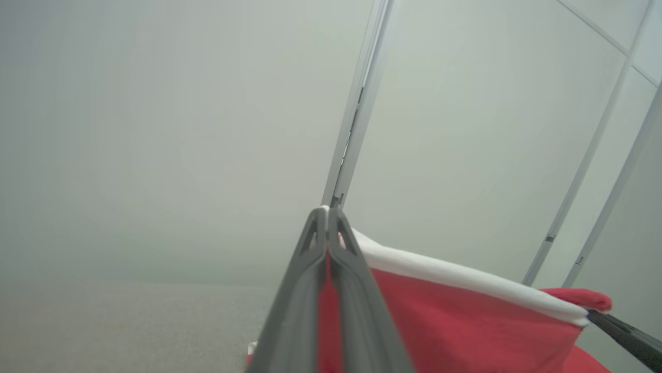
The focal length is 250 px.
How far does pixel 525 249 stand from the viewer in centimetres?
105.2

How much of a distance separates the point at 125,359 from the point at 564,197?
142.9 centimetres

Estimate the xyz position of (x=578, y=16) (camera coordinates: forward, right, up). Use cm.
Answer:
(78.9, 82.4, 60.9)

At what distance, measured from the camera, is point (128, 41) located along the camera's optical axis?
1.548 ft

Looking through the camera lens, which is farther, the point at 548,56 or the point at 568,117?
the point at 568,117

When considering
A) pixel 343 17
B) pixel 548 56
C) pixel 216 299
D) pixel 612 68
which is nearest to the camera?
pixel 216 299

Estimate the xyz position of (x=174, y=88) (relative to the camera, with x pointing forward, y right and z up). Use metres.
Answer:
(0.527, -0.336, 0.233)

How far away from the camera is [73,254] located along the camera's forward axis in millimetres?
549

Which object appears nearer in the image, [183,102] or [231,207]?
[183,102]

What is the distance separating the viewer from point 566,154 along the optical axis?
3.143 ft

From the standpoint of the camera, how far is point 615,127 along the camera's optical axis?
96.3 cm

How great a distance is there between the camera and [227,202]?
63.4cm

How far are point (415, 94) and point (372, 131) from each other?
163mm

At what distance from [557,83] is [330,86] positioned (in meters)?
0.820

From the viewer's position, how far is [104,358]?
25.5 cm

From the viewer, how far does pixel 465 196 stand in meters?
0.876

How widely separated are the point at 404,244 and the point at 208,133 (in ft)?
2.188

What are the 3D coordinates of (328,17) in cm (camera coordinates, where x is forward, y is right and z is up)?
(58.8, -0.9, 42.6)

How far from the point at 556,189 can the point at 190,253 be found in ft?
4.381

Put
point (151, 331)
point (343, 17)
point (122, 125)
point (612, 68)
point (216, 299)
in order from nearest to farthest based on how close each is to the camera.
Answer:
point (151, 331) → point (216, 299) → point (122, 125) → point (343, 17) → point (612, 68)

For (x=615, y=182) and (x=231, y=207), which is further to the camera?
(x=615, y=182)

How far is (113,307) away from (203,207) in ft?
1.047

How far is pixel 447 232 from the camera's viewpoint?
89.8 centimetres
